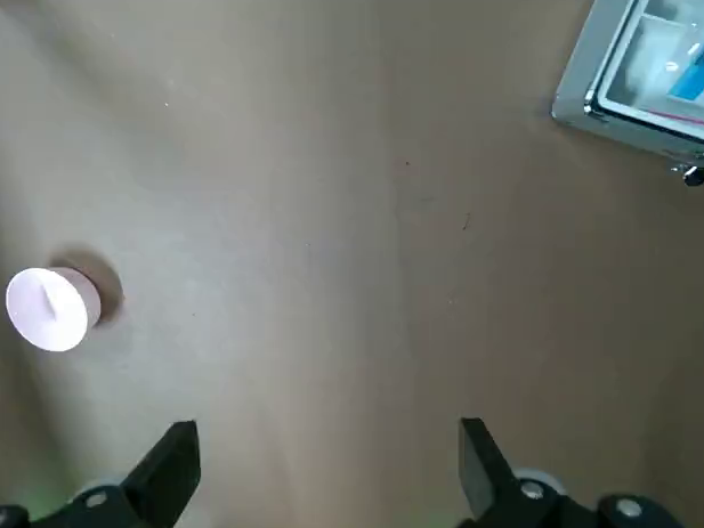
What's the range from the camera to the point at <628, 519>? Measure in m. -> 0.084 meters
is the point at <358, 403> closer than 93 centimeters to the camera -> Yes
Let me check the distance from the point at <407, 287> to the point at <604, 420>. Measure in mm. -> 310 millimeters
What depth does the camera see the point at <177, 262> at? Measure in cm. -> 59.8 centimeters
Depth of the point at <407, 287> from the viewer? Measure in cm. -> 55.7 centimeters
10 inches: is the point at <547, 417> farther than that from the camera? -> Yes
